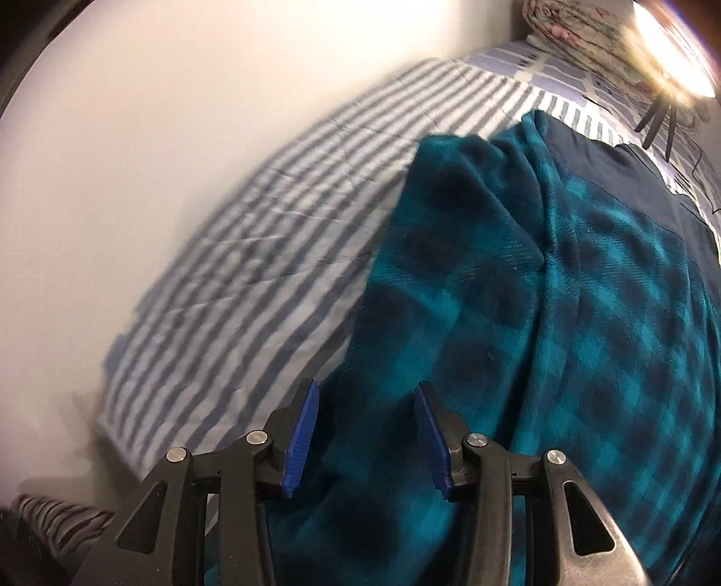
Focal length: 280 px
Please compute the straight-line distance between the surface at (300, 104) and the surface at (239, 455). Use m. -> about 0.381 m
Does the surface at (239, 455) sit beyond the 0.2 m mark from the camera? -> no
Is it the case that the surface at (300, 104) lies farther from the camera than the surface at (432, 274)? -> yes
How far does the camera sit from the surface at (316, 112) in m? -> about 0.311 m
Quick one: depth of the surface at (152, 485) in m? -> about 0.049 m
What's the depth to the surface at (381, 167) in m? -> about 0.265 m
